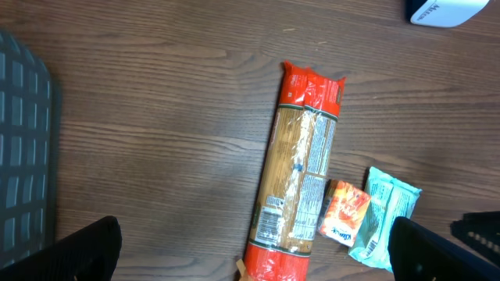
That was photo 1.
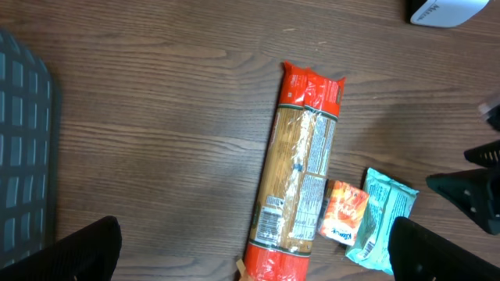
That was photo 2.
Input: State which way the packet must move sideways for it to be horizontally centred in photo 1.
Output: left
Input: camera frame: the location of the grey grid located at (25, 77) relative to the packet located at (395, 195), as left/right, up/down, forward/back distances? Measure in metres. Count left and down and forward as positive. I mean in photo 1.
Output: 0.424, -0.139, -0.097
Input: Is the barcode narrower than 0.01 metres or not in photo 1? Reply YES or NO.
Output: NO
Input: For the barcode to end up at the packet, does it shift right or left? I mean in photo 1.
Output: right
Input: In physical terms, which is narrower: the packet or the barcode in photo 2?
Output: barcode
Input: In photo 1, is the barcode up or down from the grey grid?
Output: down
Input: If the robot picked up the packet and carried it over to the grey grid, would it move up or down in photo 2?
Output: up
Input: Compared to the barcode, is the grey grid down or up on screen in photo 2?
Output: up
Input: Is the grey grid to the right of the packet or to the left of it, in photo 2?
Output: left
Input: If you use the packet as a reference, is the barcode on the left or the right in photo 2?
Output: left
